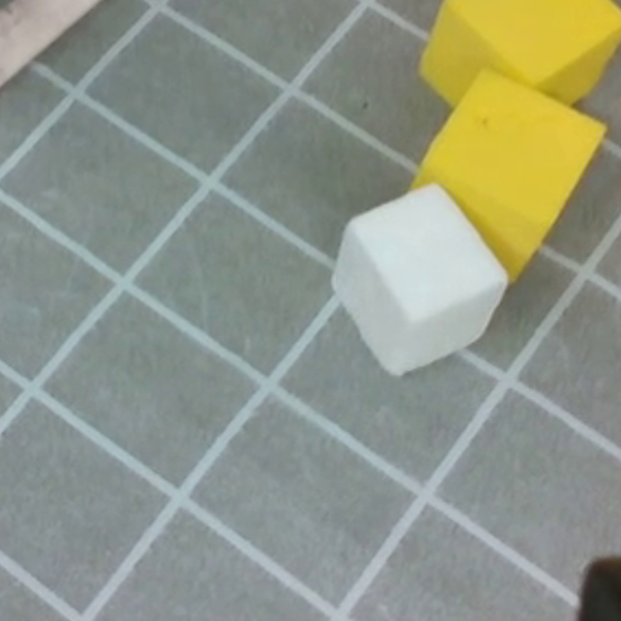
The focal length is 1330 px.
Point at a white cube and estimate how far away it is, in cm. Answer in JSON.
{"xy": [420, 281], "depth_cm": 33.1}
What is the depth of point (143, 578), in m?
0.336
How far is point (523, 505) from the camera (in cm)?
35.0
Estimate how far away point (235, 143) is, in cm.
38.4
